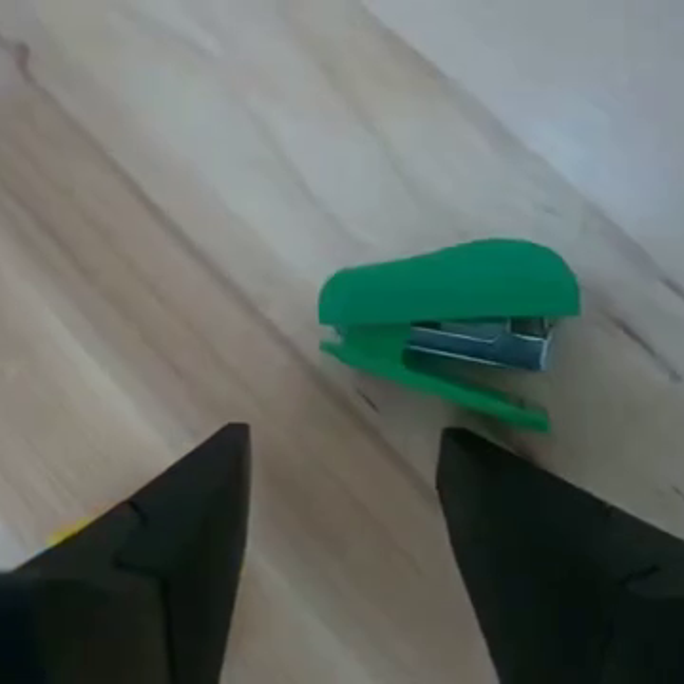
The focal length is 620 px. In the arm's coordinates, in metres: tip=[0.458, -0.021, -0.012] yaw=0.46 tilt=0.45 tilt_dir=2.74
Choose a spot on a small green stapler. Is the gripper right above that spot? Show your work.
Small green stapler: pixel (451, 331)
Where the gripper would land: (350, 449)
Gap right in the picture ~ 0.018 m
Gap up in the picture ~ 0.020 m
Picture right, in the arm's axes = (cos(yaw), sin(yaw)) = (cos(0.46), sin(0.46)) = (0.896, 0.444)
Picture up, in the arm's axes = (-sin(yaw), cos(yaw)) = (-0.444, 0.896)
Move = gap right * picture right + gap up * picture up = 0.018 * (0.896, 0.444) + 0.020 * (-0.444, 0.896) = (0.007, 0.026) m
Target = tip + move = (0.458, -0.021) + (0.007, 0.026) = (0.465, 0.005) m
Distance to move = sqrt(0.007**2 + 0.026**2) = 0.027 m
Lined up (within 0.02 m)? 0.027 >= 0.02, so no
